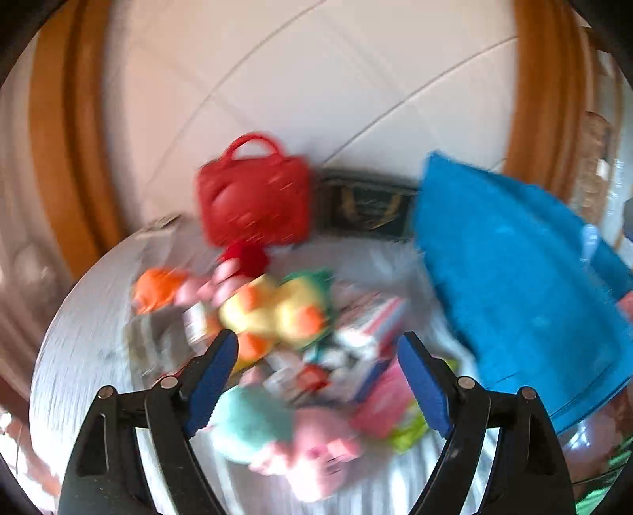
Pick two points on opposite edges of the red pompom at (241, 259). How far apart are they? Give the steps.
Real size ~ 10.9 cm
Edge pixels: (219, 258), (269, 262)
Size in the image = sqrt((269 - 219)**2 + (262 - 258)**2) = 50 px
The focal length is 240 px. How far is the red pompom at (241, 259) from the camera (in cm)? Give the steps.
Distance = focal length * real size / size in the image = 240 * 10.9 / 50 = 52.3 cm
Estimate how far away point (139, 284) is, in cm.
41.7
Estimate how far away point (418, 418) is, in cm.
29.4
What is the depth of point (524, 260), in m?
0.216
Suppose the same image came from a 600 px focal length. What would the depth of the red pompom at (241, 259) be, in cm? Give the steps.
Distance = focal length * real size / size in the image = 600 * 10.9 / 50 = 130.8 cm
